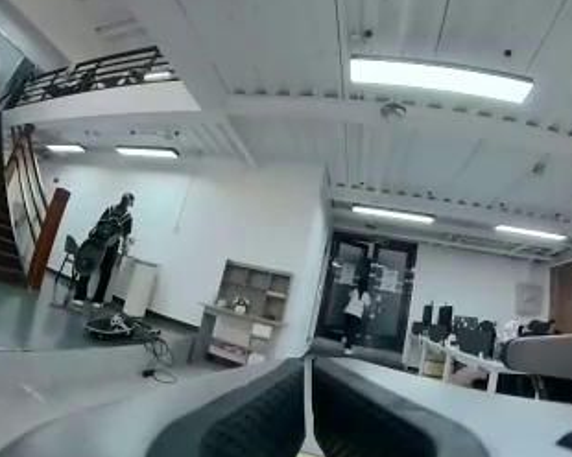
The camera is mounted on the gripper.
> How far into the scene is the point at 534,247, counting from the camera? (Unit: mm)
4326 mm
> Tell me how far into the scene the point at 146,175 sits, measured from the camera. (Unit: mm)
4370 mm
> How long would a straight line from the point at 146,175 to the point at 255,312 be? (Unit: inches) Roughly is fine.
114 in
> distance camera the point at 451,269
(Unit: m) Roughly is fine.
4.82 m
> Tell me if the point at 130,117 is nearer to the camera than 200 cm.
no
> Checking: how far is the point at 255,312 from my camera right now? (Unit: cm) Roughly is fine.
332 cm
